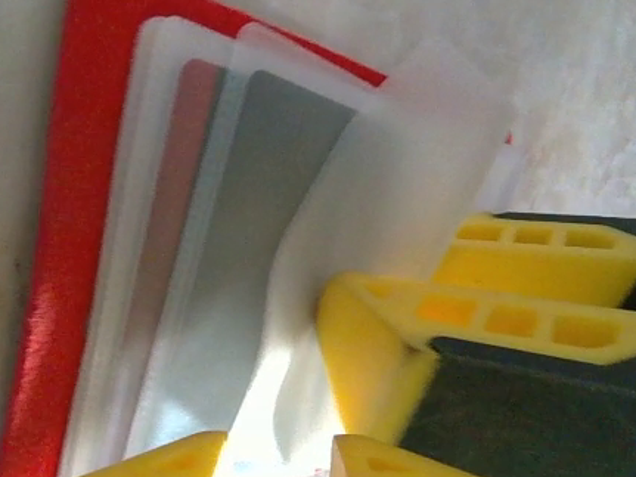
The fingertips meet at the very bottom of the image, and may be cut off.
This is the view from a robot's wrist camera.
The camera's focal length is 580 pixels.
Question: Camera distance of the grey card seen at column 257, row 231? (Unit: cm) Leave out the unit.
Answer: 11.1

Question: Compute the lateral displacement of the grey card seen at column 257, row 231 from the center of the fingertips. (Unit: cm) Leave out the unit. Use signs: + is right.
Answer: -0.5

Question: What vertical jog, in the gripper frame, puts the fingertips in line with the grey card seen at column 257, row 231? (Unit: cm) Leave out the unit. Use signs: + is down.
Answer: -2.6

